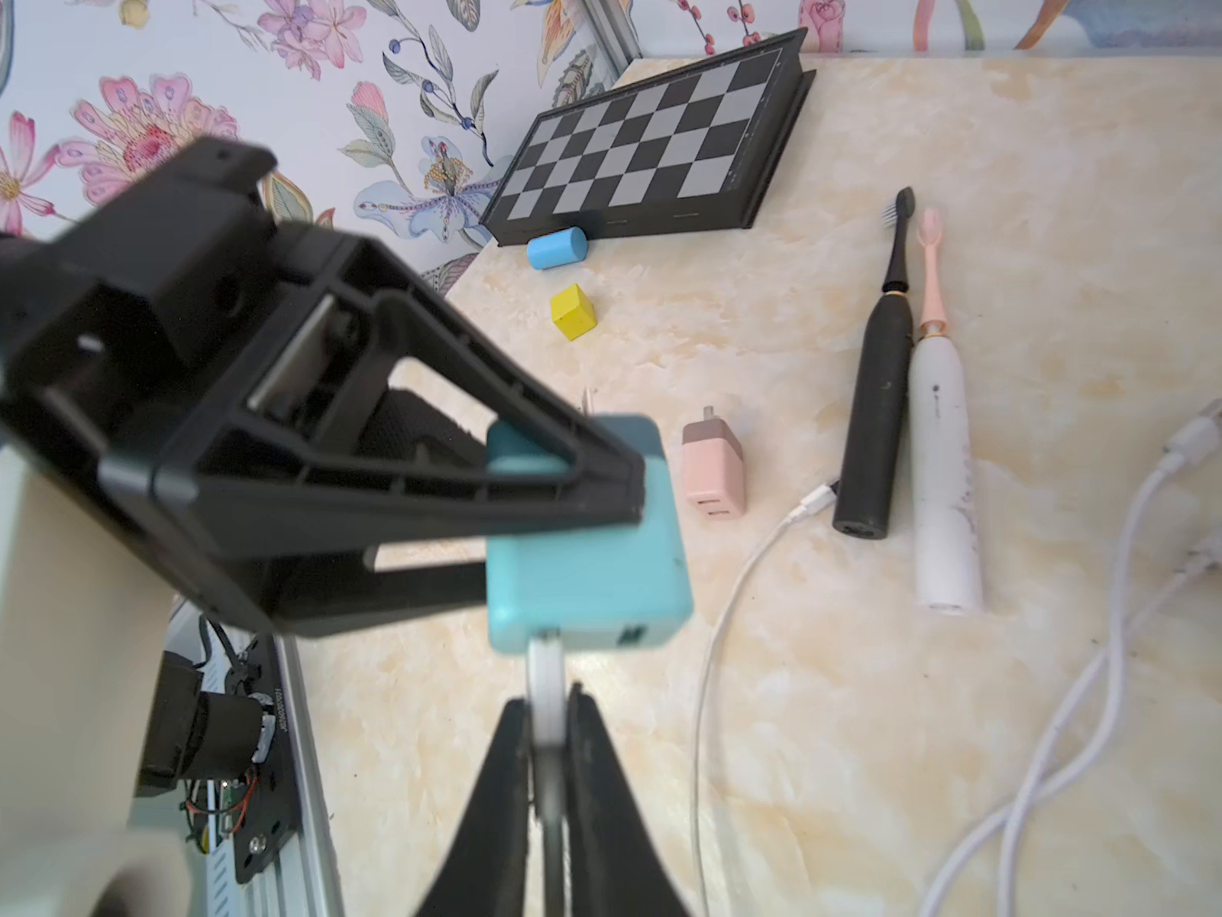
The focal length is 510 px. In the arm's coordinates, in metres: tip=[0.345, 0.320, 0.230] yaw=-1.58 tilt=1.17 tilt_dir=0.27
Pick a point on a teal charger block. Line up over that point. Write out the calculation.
Teal charger block: at (592, 584)
Spot straight below the gripper: (796, 798)
Gap right in the picture ≈ 0.014 m (as if seen from straight overhead; perspective puts the point's pixel left of the landing spot)
Gap up in the picture ≈ 0.022 m
Picture right, in the arm's axes = (cos(yaw), sin(yaw)) = (cos(-1.58), sin(-1.58)) = (-0.009, -1.000)
Picture up, in the arm's axes = (-sin(yaw), cos(yaw)) = (1.000, -0.009)
Move = gap right · picture right + gap up · picture up = 0.014 · (-0.009, -1.000) + 0.022 · (1.000, -0.009) = (0.022, -0.014) m
Goal = tip + move = (0.345, 0.320) + (0.022, -0.014) = (0.367, 0.306) m
Distance to move = √(0.022² + (-0.014)²) = 0.026 m
Lined up before moving (within 0.02 m)? 0.026 ≥ 0.02, so no
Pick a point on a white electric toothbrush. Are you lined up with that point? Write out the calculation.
White electric toothbrush: at (948, 562)
Spot straight below the gripper: (796, 798)
Gap right in the picture ≈ 0.090 m
Gap up in the picture ≈ 0.080 m
Picture right, in the arm's axes = (cos(yaw), sin(yaw)) = (cos(-1.58), sin(-1.58)) = (-0.009, -1.000)
Picture up, in the arm's axes = (-sin(yaw), cos(yaw)) = (1.000, -0.009)
Move = gap right · picture right + gap up · picture up = 0.090 · (-0.009, -1.000) + 0.080 · (1.000, -0.009) = (0.079, -0.091) m
Goal = tip + move = (0.345, 0.320) + (0.079, -0.091) = (0.424, 0.229) m
Distance to move = √(0.079² + (-0.091)²) = 0.121 m
Lined up (within 0.02 m)? 0.121 ≥ 0.02, so no
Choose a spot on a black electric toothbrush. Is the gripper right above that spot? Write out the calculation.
Black electric toothbrush: at (872, 444)
Spot straight below the gripper: (796, 798)
Gap right in the picture ≈ 0.081 m
Gap up in the picture ≈ 0.143 m
Picture right, in the arm's axes = (cos(yaw), sin(yaw)) = (cos(-1.58), sin(-1.58)) = (-0.009, -1.000)
Picture up, in the arm's axes = (-sin(yaw), cos(yaw)) = (1.000, -0.009)
Move = gap right · picture right + gap up · picture up = 0.081 · (-0.009, -1.000) + 0.143 · (1.000, -0.009) = (0.142, -0.082) m
Goal = tip + move = (0.345, 0.320) + (0.142, -0.082) = (0.487, 0.238) m
Distance to move = √(0.142² + (-0.082)²) = 0.164 m
Lined up (within 0.02 m)? 0.164 ≥ 0.02, so no
